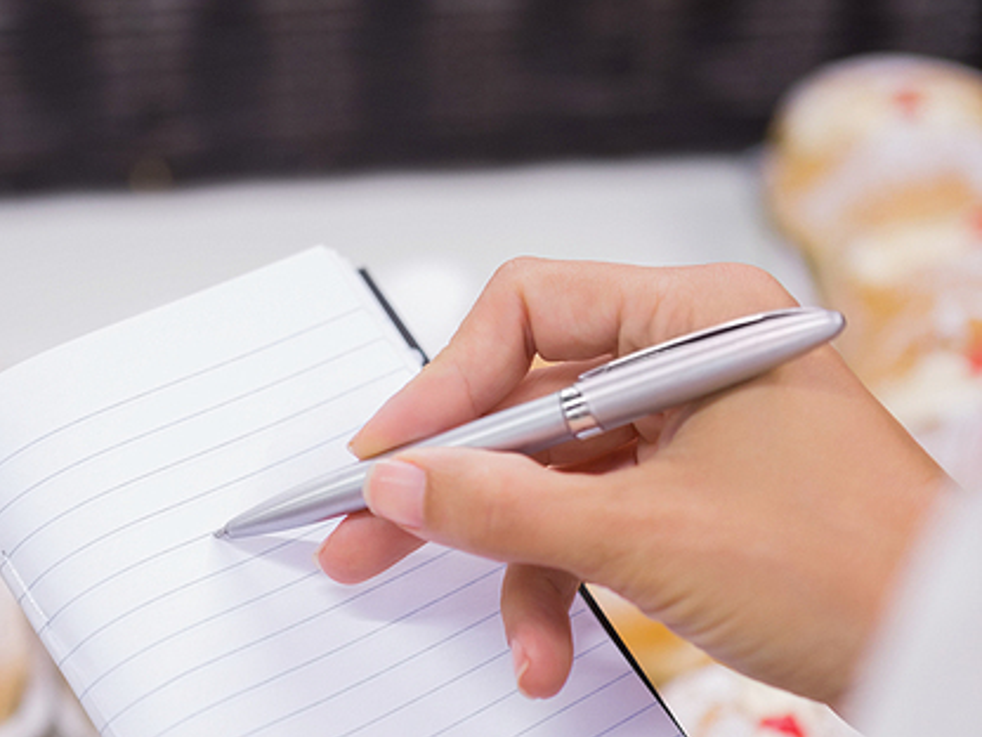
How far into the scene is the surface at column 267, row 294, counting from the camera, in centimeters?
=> ~40.4 cm
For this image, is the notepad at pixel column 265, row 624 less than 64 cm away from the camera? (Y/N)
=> Y
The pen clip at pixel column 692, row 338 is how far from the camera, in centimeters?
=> ~35.8 cm
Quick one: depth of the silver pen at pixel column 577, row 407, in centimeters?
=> ~35.4 cm
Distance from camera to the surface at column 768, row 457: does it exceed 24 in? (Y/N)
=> N
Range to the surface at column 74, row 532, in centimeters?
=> ~36.0 cm
